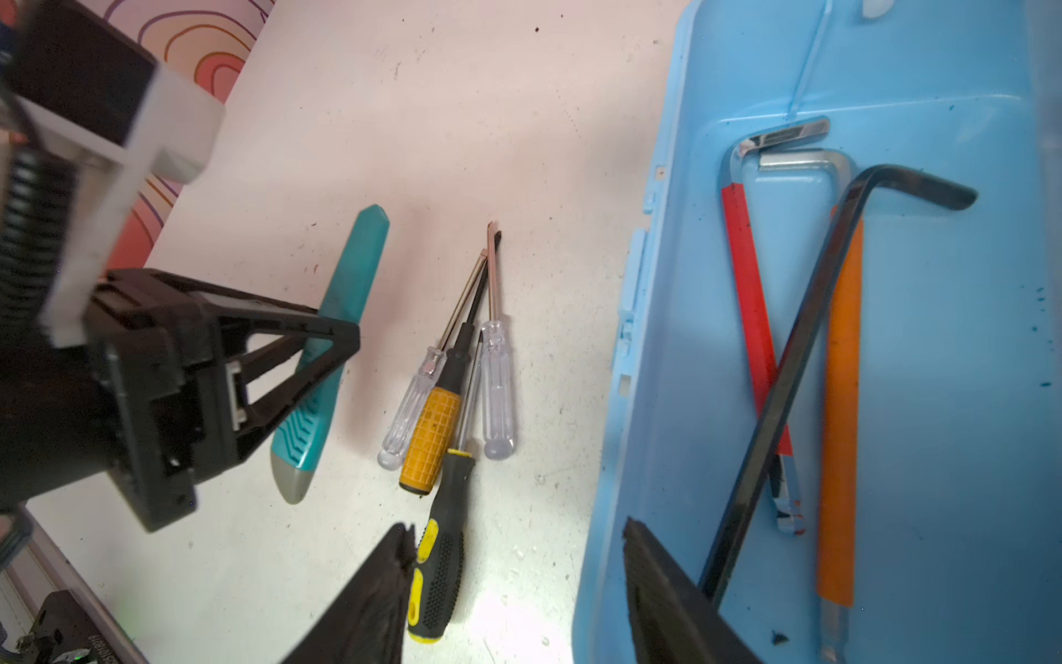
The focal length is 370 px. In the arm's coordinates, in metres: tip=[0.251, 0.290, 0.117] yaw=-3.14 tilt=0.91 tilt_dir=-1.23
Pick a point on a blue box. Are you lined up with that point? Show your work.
Blue box: at (947, 344)
Spot straight below the gripper: (589, 514)
Gap right in the image ≈ 0.152 m
Gap up in the image ≈ 0.062 m
Image right, in the arm's axes = (cos(yaw), sin(yaw)) = (cos(-3.14), sin(-3.14)) = (-1.000, -0.002)
Image up, in the arm's axes = (-sin(yaw), cos(yaw)) = (0.002, -1.000)
Move = gap right · image right + gap up · image up = 0.152 · (-1.000, -0.002) + 0.062 · (0.002, -1.000) = (-0.152, -0.062) m
New position = tip + move = (0.251, 0.290) + (-0.152, -0.062) = (0.099, 0.228) m
Distance to move = √((-0.152)² + (-0.062)²) = 0.164 m
Lined up (within 0.02 m)? 0.164 ≥ 0.02, so no
